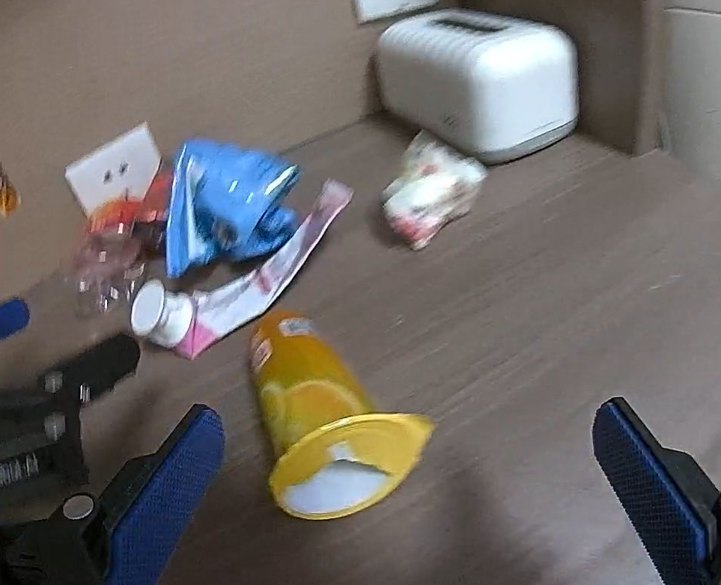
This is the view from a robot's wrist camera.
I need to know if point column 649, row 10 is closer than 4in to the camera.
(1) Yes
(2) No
2
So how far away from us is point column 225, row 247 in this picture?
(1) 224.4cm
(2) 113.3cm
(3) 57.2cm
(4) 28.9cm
4
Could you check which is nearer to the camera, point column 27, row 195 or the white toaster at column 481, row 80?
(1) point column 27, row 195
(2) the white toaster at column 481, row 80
2
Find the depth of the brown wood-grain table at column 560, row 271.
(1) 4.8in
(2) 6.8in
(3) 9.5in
3
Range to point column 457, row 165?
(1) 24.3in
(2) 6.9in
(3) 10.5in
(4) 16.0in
3
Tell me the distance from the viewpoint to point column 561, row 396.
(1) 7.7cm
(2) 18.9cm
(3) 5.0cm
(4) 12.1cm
2
